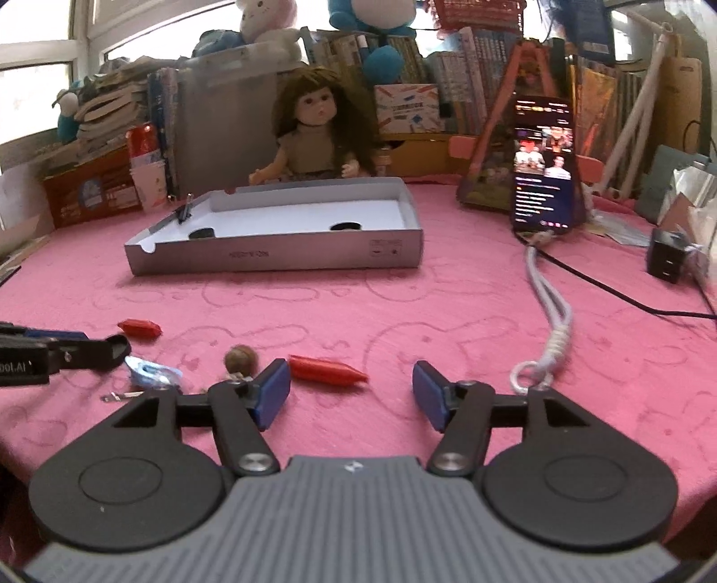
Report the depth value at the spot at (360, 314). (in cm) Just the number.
23.2
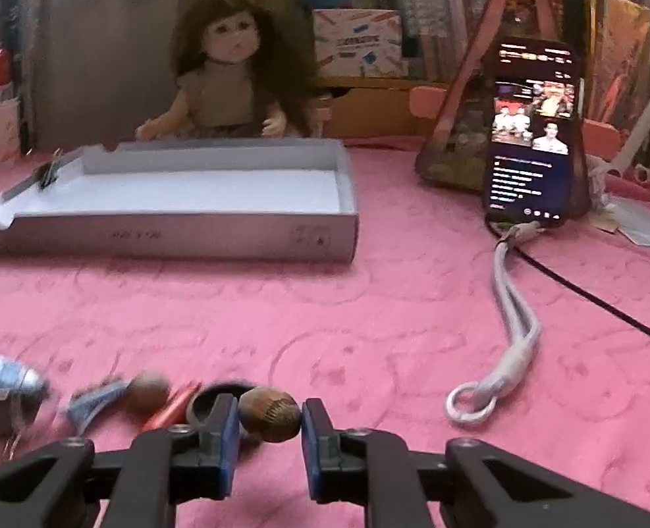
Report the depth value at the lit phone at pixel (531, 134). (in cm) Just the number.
39.9
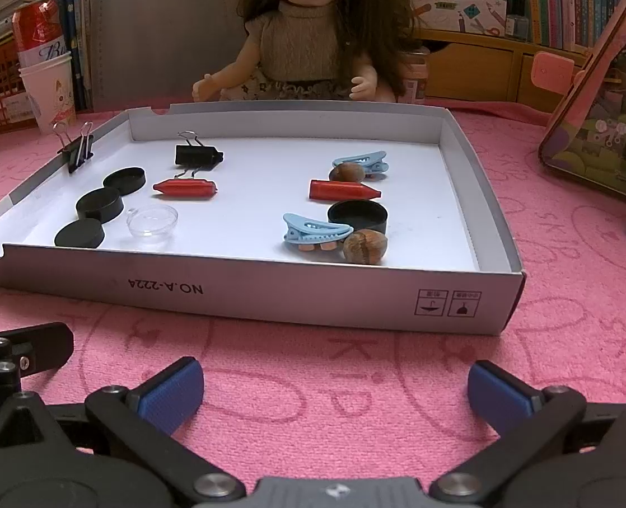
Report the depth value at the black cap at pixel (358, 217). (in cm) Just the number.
23.4
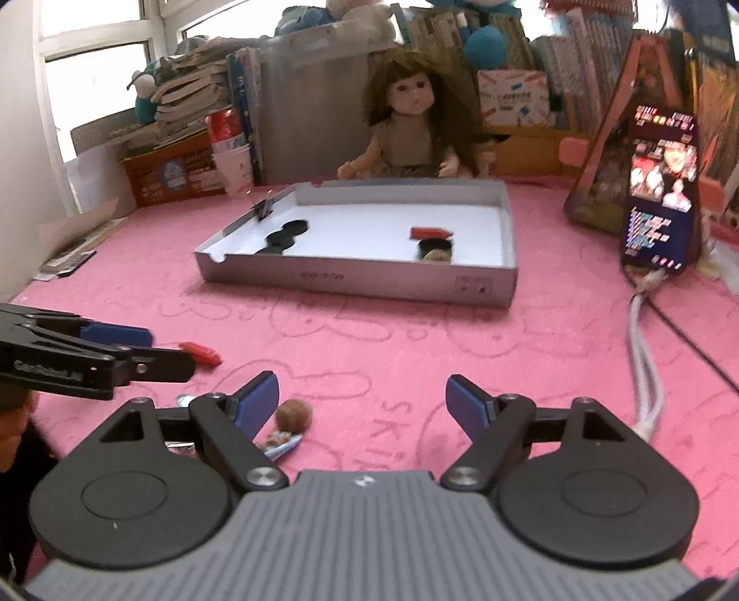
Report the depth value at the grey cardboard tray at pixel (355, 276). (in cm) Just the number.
27.2
